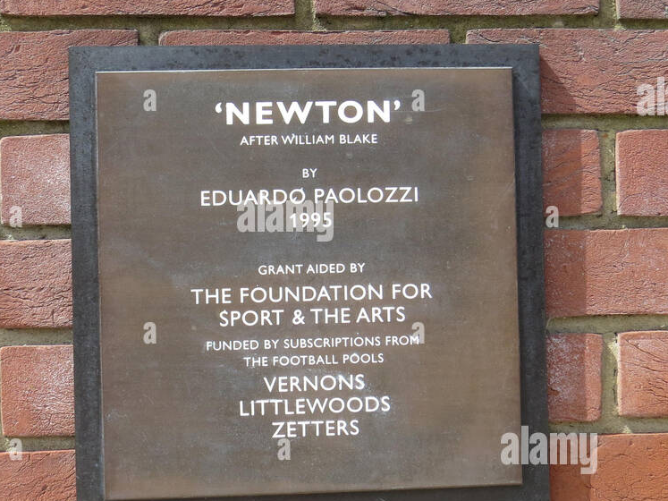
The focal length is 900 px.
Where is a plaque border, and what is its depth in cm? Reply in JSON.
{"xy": [88, 284], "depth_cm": 63.6}
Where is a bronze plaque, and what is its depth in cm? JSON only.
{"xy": [307, 279], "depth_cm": 63.7}
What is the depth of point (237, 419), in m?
0.63
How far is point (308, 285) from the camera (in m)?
0.64
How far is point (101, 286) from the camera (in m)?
0.63
